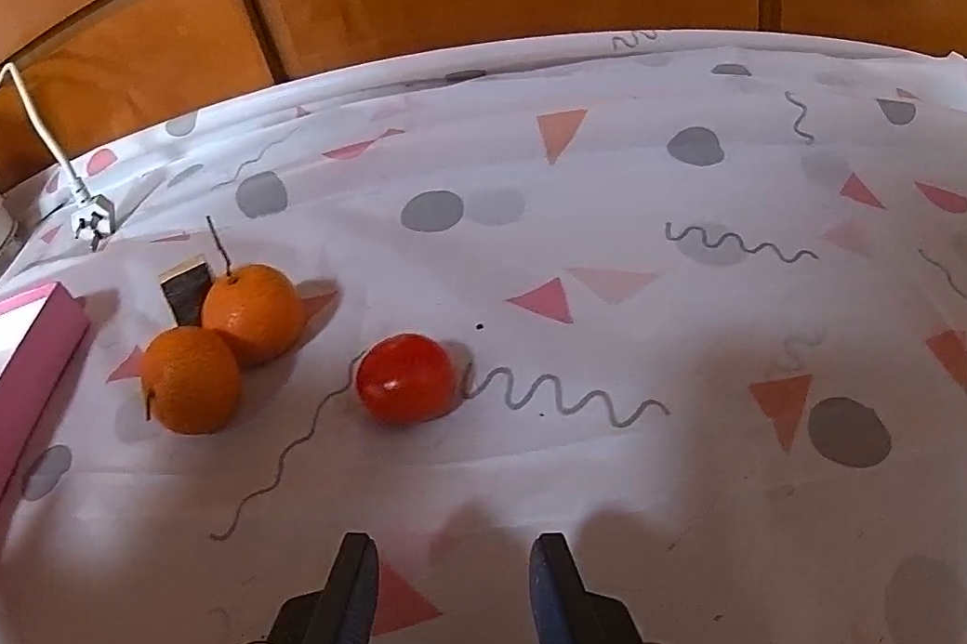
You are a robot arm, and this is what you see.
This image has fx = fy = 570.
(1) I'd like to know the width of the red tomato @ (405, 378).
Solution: 3.0 cm
